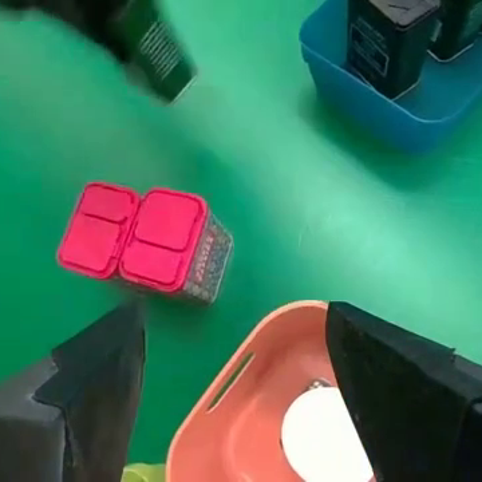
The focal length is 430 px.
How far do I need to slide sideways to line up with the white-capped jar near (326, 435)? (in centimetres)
4.8 centimetres right
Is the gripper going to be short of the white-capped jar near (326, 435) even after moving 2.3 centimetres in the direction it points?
yes
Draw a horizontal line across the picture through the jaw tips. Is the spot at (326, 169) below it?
no
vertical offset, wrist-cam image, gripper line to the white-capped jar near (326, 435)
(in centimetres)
9.5 centimetres down
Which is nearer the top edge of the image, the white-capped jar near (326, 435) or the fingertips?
the fingertips
